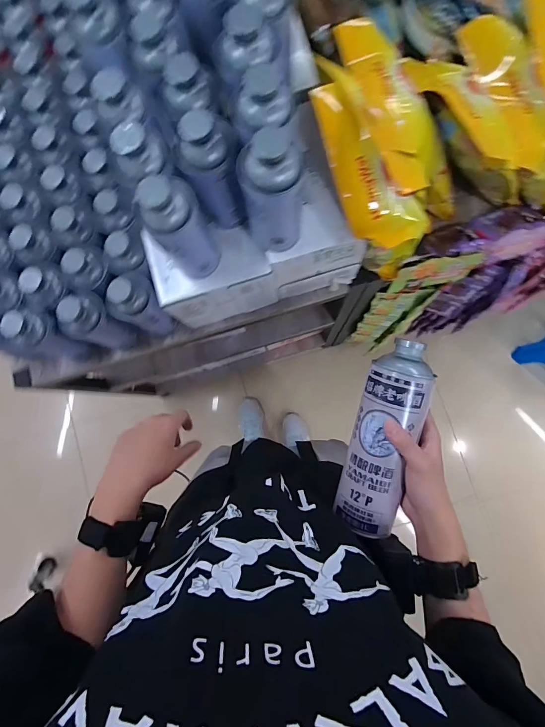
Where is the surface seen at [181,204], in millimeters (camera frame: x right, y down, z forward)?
(-120, -209, 478)

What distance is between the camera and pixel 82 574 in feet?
1.247

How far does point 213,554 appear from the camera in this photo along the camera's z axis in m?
0.311

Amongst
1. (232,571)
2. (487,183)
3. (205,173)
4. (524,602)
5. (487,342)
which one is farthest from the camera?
(524,602)

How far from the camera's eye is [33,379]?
0.801m

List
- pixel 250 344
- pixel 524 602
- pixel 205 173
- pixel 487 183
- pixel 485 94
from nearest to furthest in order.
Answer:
pixel 205 173
pixel 485 94
pixel 487 183
pixel 250 344
pixel 524 602

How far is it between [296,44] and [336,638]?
75.9 cm

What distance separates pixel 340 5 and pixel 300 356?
103.1cm

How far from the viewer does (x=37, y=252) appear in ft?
2.218

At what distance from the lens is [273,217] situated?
0.499m

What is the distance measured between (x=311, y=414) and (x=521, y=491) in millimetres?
1307

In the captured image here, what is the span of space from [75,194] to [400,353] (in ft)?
2.161

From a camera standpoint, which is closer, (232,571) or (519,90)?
(232,571)

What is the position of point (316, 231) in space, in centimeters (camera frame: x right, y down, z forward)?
(7.0, -21.2, 58.0)

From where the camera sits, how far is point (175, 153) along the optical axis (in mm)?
496

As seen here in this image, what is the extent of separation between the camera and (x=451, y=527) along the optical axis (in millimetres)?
416

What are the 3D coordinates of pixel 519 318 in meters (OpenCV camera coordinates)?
(1.157, -0.212, 1.698)

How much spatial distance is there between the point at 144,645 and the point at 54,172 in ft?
2.417

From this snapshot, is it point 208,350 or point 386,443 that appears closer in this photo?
point 386,443

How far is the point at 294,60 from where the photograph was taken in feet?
1.884

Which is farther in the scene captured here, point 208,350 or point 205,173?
point 208,350

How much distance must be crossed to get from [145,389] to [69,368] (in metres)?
0.594

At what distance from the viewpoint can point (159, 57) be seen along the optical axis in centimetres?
50.8
